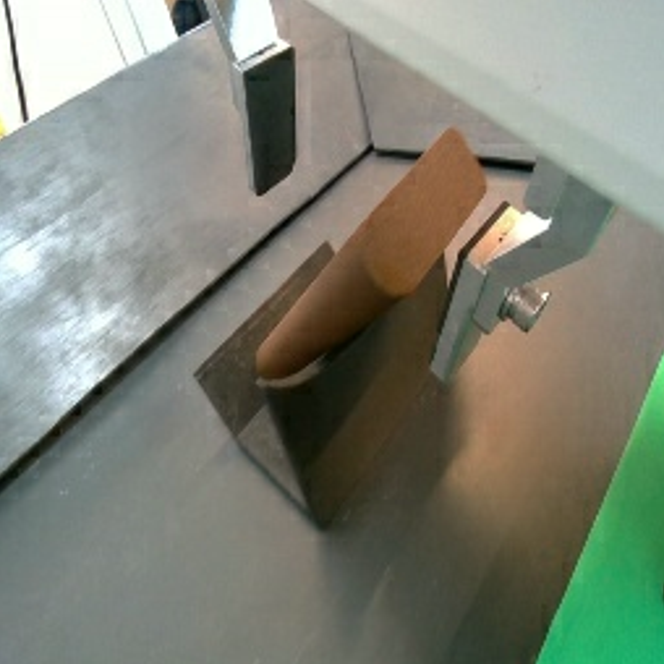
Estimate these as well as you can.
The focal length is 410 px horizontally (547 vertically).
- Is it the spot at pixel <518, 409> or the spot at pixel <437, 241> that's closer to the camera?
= spot at pixel <437, 241>
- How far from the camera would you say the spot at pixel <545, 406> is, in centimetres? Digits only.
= 20.8
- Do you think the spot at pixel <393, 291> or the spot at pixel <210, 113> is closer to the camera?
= spot at pixel <393, 291>
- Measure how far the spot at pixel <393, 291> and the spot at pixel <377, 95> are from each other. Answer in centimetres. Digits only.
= 40.0
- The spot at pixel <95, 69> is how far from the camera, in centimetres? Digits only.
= 47.5
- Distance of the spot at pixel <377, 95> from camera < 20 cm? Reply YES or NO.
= NO
